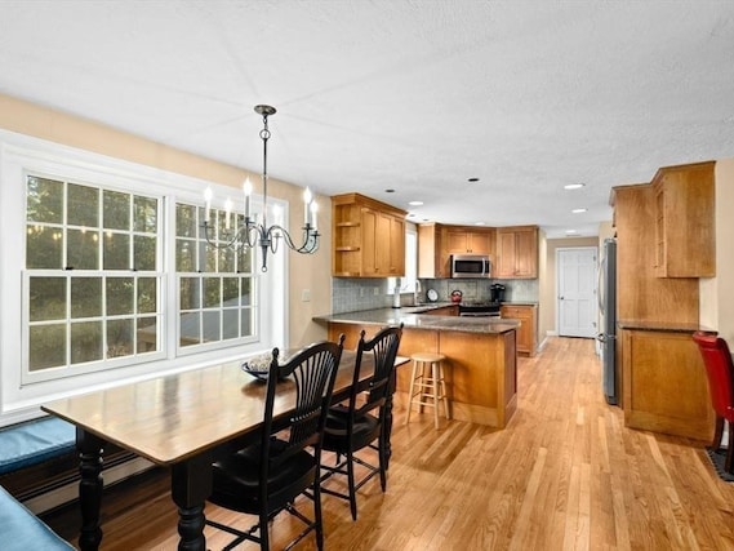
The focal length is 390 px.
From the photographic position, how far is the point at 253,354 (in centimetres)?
366

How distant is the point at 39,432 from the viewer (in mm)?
1996

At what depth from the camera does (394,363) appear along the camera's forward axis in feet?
8.34

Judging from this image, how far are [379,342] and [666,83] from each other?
1971 mm

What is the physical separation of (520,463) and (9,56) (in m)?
3.75

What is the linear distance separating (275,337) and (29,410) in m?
2.03

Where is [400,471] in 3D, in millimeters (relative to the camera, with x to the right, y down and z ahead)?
(234, 1373, 2726)

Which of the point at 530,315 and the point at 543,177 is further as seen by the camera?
the point at 530,315

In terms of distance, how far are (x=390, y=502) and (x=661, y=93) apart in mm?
2702

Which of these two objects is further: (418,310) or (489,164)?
(418,310)

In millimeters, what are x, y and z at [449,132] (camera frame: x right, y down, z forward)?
(544, -944, 2573)

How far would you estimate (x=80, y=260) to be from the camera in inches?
96.4

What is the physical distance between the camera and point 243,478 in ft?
5.44

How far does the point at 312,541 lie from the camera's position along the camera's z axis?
199 centimetres

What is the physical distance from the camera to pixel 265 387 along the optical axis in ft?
6.79

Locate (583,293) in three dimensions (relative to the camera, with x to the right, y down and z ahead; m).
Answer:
(4.64, 0.39, 8.41)

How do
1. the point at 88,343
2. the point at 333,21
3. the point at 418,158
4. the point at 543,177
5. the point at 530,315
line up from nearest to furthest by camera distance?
the point at 333,21
the point at 88,343
the point at 418,158
the point at 543,177
the point at 530,315

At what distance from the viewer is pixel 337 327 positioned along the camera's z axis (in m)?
4.42

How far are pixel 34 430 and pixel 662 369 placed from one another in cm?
449

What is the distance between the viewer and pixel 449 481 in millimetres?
2585

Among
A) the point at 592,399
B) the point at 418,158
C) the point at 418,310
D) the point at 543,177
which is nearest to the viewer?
the point at 418,158

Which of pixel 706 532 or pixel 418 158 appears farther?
pixel 418 158

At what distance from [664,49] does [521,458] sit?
2653 millimetres
